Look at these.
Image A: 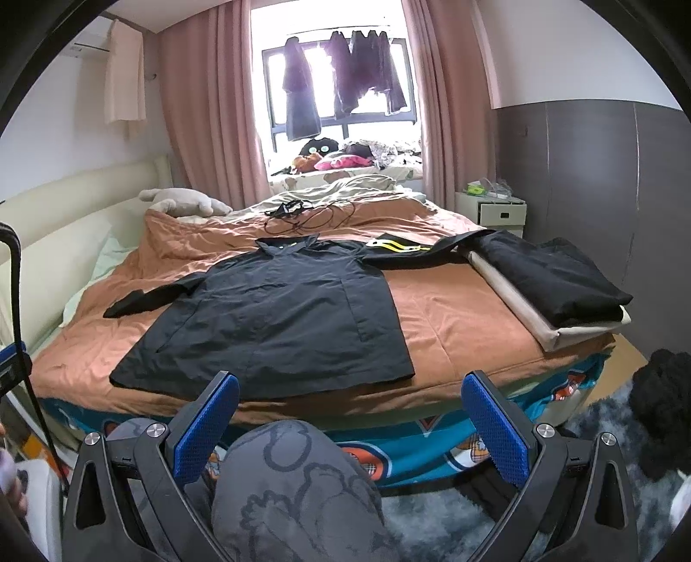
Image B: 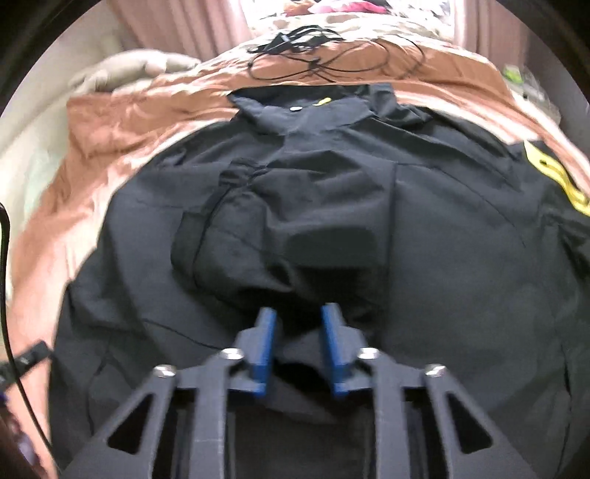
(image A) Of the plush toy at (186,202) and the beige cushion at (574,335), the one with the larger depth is the plush toy.
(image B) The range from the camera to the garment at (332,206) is 12.8cm.
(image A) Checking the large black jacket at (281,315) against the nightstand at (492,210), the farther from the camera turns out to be the nightstand.
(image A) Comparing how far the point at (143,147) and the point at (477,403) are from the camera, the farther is the point at (143,147).
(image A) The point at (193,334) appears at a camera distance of 48.5cm.
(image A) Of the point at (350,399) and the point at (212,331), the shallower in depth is the point at (350,399).
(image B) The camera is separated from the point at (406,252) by 13.3cm.
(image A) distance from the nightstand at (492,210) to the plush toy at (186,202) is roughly 186.7cm
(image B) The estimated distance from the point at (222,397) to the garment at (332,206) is 10.9cm.
